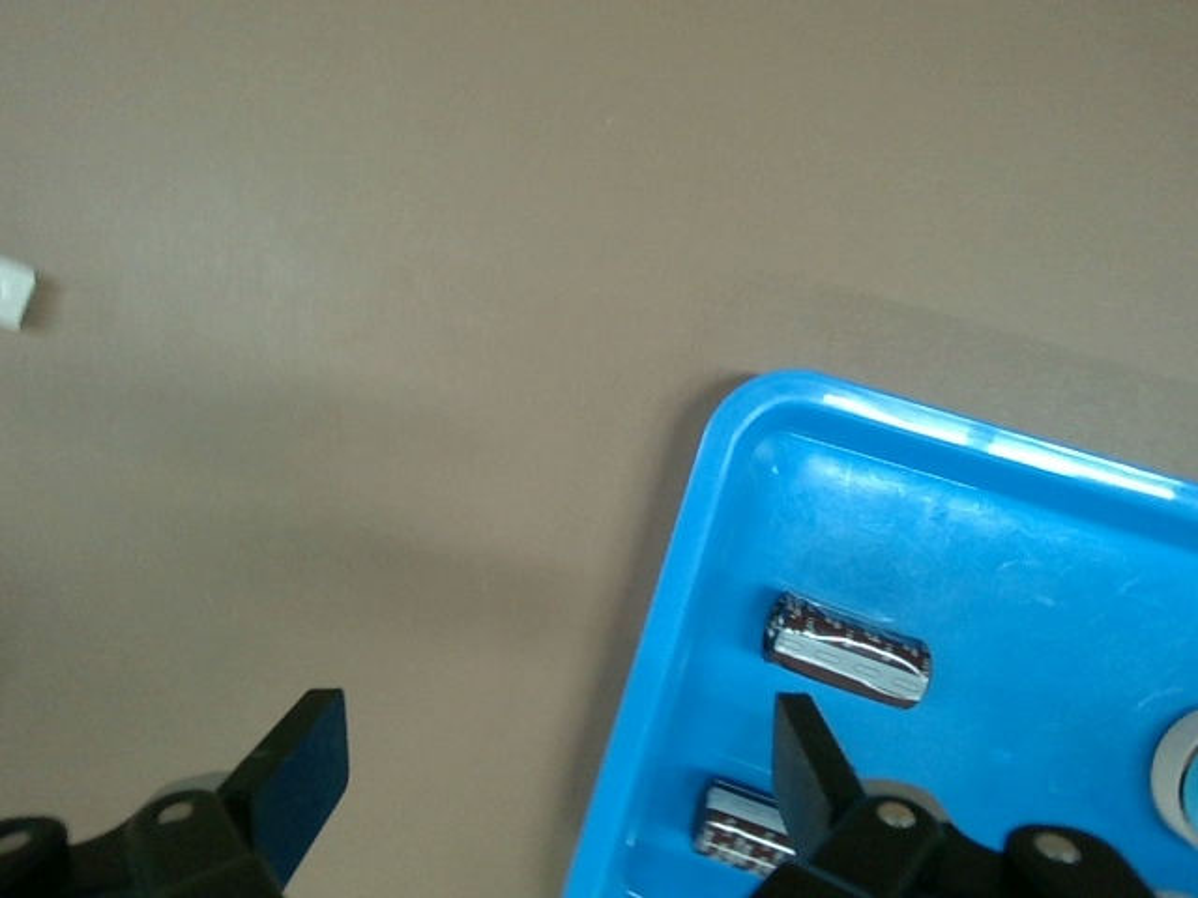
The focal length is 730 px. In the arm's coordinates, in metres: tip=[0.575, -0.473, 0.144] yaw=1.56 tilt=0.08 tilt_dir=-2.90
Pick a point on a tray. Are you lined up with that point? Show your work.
Tray: pixel (1037, 560)
Where the gripper would land: (589, 597)
Error right in the image ≈ 0.191 m
Error up in the image ≈ 0.014 m
Image right, in the arm's axes = (cos(yaw), sin(yaw)) = (cos(1.56), sin(1.56)) = (0.011, 1.000)
Image up, in the arm's axes = (-sin(yaw), cos(yaw)) = (-1.000, 0.011)
Move = error right · image right + error up · image up = 0.191 · (0.011, 1.000) + 0.014 · (-1.000, 0.011) = (-0.012, 0.191) m
Target = tip + move = (0.575, -0.473) + (-0.012, 0.191) = (0.563, -0.282) m
Distance to move = √((-0.012)² + 0.191²) = 0.191 m
Lined up (within 0.02 m)? 0.191 ≥ 0.02, so no
